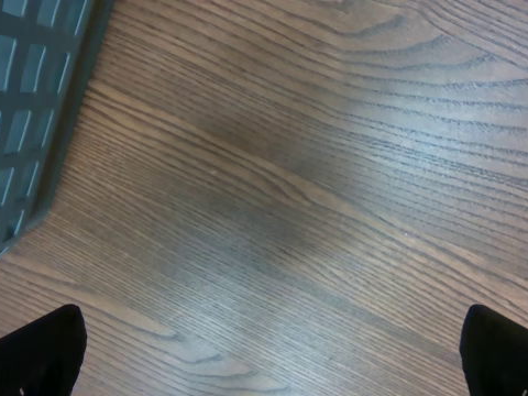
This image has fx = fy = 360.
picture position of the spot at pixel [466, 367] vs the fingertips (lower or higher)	lower
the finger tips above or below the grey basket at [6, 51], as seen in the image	below
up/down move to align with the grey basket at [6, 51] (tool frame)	62 millimetres up
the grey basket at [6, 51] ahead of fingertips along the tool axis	107 millimetres
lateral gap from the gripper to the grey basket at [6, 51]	122 millimetres to the left
